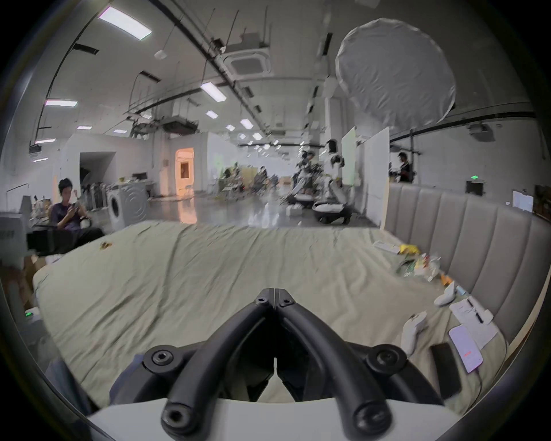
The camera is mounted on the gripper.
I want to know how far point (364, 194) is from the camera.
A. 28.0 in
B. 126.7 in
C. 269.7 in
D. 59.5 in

B.

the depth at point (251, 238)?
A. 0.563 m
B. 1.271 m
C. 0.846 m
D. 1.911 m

C.

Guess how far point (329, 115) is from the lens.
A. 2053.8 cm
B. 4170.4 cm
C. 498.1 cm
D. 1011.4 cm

C.

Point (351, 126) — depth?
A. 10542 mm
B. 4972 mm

B.

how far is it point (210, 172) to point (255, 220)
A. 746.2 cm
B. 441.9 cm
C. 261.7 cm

B.

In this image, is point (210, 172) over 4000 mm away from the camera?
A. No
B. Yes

B.

